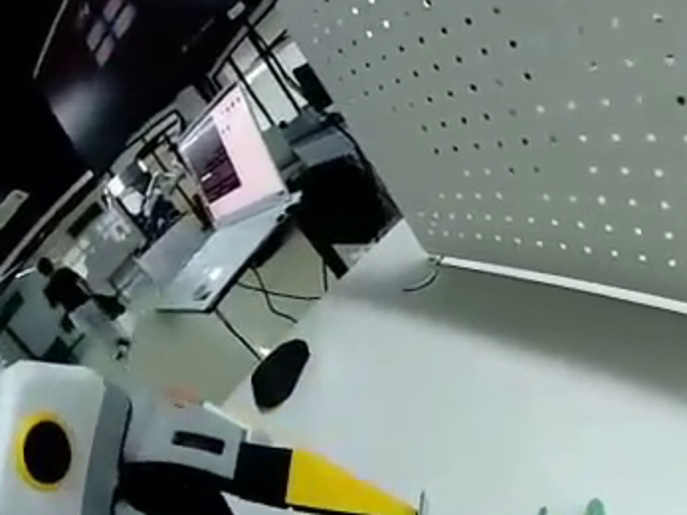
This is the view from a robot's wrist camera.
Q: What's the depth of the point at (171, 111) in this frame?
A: 542.7 centimetres
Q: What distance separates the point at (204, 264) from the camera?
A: 81.4 centimetres
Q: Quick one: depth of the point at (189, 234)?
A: 407.3 centimetres
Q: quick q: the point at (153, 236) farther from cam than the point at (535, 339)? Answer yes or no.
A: yes
